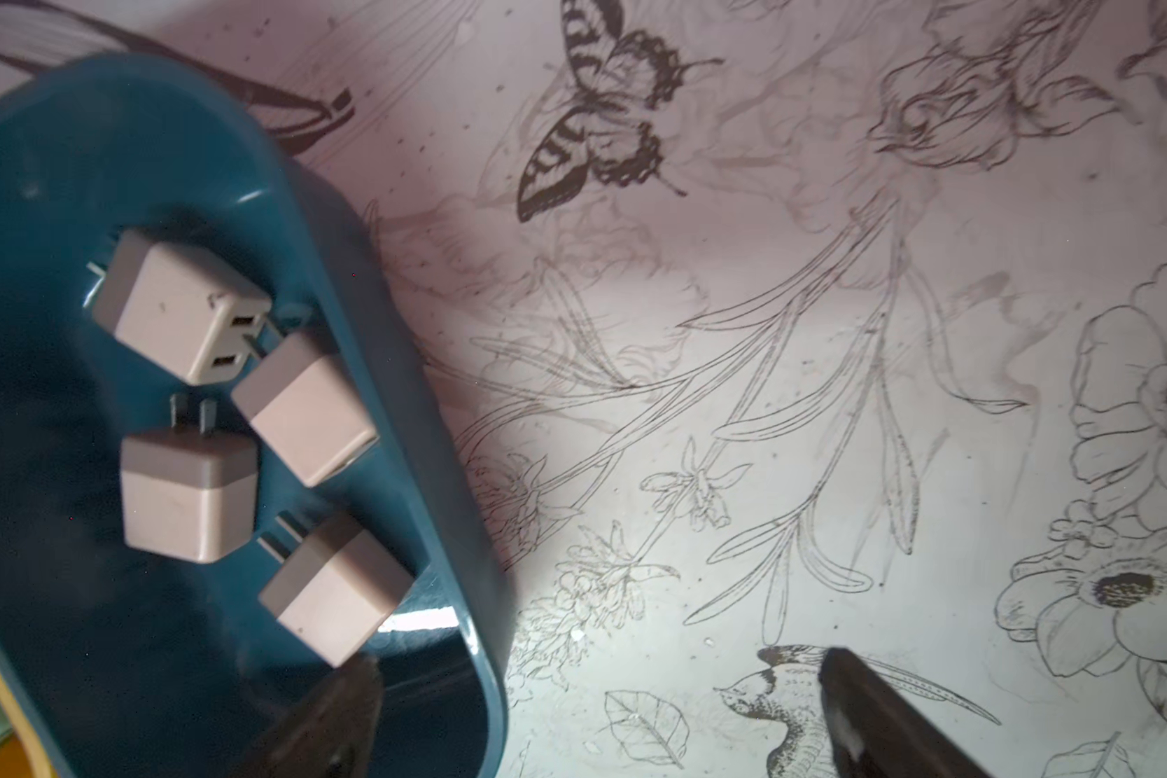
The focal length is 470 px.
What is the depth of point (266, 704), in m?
0.234
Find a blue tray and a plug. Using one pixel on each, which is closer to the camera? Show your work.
Blue tray: at (155, 667), depth ≈ 20.4 cm
Plug: at (178, 304), depth ≈ 17.8 cm
Compare the depths: 17.8 < 20.4
Closer to the camera: plug
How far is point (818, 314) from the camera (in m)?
0.189
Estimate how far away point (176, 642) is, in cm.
21.4
